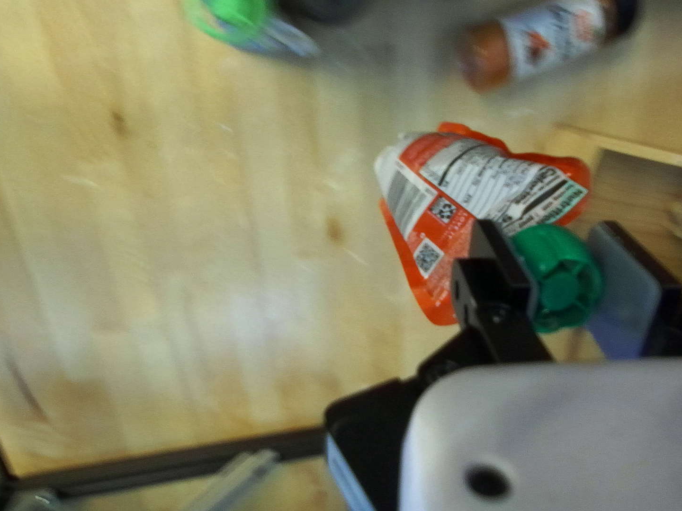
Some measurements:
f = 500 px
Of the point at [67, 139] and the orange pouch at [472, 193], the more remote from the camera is the point at [67, 139].
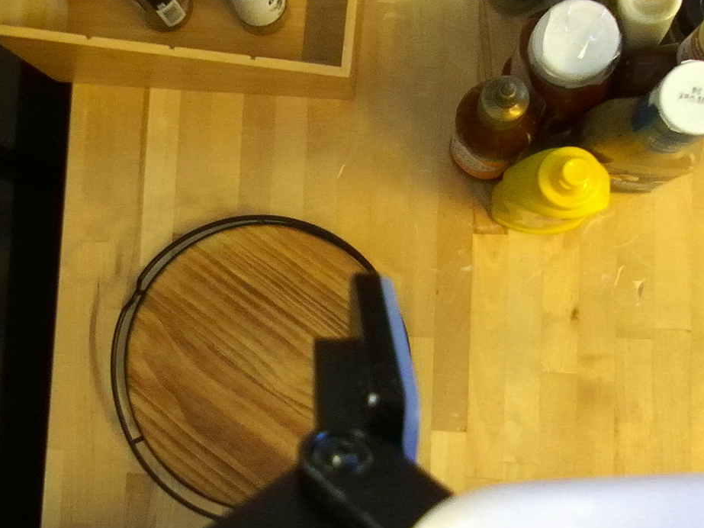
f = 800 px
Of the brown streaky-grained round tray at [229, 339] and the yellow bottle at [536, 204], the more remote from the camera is the brown streaky-grained round tray.
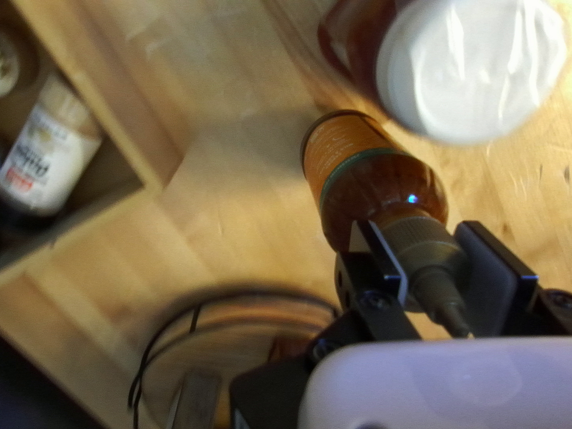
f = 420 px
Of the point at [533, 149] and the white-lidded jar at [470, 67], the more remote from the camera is the point at [533, 149].
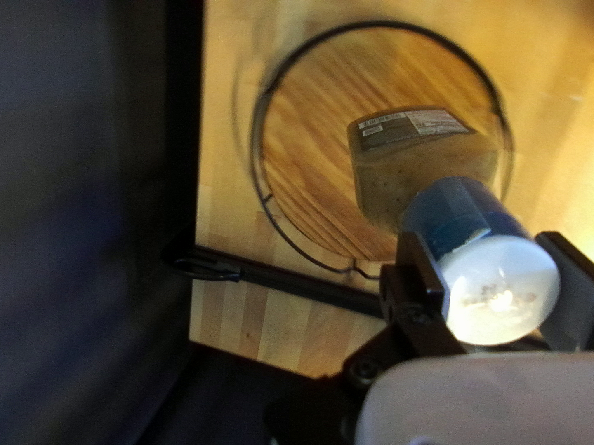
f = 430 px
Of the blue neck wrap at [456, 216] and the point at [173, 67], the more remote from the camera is the point at [173, 67].
